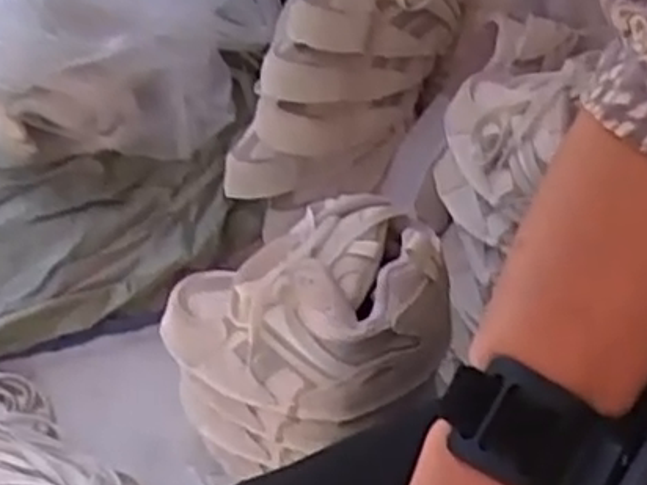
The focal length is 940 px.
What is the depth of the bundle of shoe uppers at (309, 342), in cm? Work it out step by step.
Opposite edges: (181, 402), (441, 250)
Physical size ≈ 19.9 cm
Apparent size = √((441 − 181)² + (402 − 250)²) = 301 px
Distance from the camera = focal length × physical size / apparent size = 940 × 19.9 / 301 = 62.1 cm
